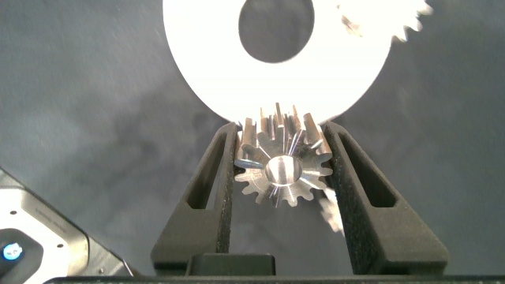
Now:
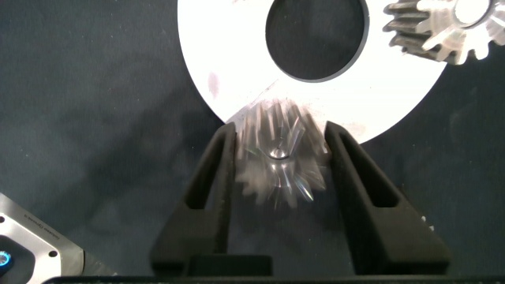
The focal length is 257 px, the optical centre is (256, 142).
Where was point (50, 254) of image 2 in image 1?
[58, 246]
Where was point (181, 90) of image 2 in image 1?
[173, 80]
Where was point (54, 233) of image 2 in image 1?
[62, 225]
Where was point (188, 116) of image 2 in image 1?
[179, 102]
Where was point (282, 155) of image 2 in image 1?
moved
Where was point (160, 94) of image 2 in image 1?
[155, 84]
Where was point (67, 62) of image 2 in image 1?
[78, 60]
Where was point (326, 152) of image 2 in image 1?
on the gripper
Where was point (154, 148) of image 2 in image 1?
[150, 133]
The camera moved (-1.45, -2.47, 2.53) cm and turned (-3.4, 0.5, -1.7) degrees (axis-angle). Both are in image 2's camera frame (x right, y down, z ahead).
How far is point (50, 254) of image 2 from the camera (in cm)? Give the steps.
Same point in image 1: (58, 246)
Lens distortion: small
With the camera's turn undone = (58, 246) rotated by (3.4, -0.5, 1.7) degrees = (56, 223)
Shift in y = 223 − 254 = -31 px
Pixels from centre = 223 − 142 = 81 px
Depth = (focal length × move down − pixels from centre × move ahead) / shift = (257 × (-2.47) − 81 × 2.53) / (-31) = (-634.79 − 204.93) / (-31) = -839.72 / (-31) = 27.1 cm
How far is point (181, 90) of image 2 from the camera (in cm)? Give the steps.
Same point in image 1: (173, 80)
Lens distortion: small
With the camera's turn undone = (173, 80) rotated by (3.4, -0.5, 1.7) degrees = (171, 61)
Shift in y = 61 − 90 = -29 px
Pixels from centre = 61 − 142 = -81 px
Depth = (focal length × move down − pixels from centre × move ahead) / shift = (257 × (-2.47) − (-81) × 2.53) / (-29) = (-634.79 − (-204.93)) / (-29) = -429.86 / (-29) = 14.8 cm
